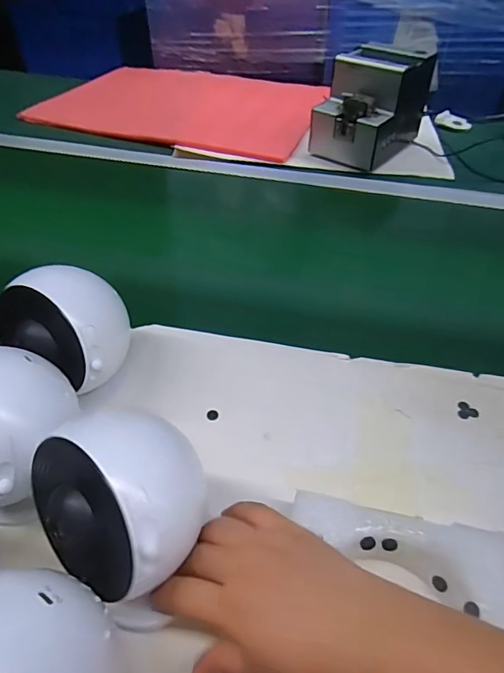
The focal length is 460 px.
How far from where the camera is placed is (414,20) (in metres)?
0.989

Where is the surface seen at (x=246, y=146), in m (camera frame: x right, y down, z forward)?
(-0.011, -0.337, 0.823)

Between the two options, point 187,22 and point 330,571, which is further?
point 187,22

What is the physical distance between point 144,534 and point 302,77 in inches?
44.23

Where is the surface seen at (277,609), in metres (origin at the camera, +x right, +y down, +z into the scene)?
(0.013, 0.144, 0.246)

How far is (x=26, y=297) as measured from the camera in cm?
36.3

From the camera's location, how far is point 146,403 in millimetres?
417

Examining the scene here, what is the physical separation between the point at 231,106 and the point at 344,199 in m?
0.365

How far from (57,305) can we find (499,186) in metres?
0.759

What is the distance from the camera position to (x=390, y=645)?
236 mm

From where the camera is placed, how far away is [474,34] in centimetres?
96.6

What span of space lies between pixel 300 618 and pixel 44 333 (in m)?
0.269

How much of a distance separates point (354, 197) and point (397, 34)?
0.351m

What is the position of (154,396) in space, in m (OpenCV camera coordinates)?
(-0.090, 0.055, 0.426)

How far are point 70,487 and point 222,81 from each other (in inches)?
41.77

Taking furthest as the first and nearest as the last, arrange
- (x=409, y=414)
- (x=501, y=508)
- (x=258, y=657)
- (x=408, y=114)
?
(x=408, y=114)
(x=409, y=414)
(x=501, y=508)
(x=258, y=657)

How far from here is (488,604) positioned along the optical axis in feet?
0.935

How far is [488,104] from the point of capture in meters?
1.033

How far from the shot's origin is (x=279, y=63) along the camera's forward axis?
1.082 m

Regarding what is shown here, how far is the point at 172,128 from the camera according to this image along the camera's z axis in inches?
35.36

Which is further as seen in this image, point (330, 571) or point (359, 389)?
point (359, 389)

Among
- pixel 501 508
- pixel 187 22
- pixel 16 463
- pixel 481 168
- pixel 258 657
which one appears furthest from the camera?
pixel 187 22

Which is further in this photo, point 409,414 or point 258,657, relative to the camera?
point 409,414
